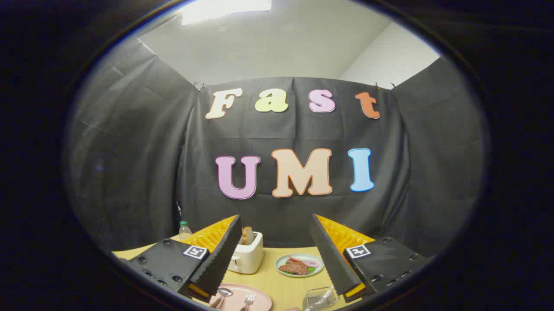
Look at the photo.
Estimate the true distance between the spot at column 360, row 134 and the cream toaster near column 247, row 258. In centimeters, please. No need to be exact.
approx. 102 cm
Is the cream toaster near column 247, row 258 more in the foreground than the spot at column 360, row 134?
yes
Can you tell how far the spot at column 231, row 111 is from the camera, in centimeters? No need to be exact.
approx. 97 cm
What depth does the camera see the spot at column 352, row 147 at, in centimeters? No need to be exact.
approx. 84 cm
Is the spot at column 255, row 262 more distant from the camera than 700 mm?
no
